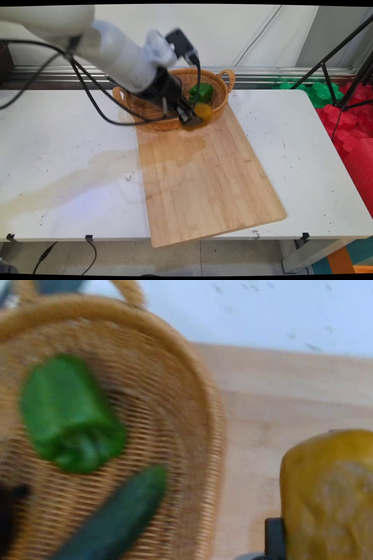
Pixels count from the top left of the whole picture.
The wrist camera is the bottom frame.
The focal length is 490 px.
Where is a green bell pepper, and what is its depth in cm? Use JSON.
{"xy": [67, 418], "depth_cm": 36.1}
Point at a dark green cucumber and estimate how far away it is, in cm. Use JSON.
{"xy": [76, 556], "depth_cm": 34.0}
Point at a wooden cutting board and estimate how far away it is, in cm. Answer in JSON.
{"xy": [360, 393], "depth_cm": 40.6}
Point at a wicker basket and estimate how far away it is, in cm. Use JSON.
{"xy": [189, 410], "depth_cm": 40.4}
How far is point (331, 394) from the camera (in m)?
0.410
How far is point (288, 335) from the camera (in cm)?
44.2
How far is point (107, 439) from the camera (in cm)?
38.8
